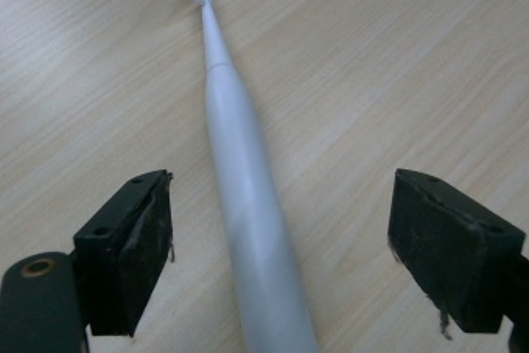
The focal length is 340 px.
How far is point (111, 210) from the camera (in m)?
0.076
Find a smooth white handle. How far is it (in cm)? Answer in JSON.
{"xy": [276, 325], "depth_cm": 11.9}
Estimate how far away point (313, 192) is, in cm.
15.8
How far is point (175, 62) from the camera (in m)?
0.200
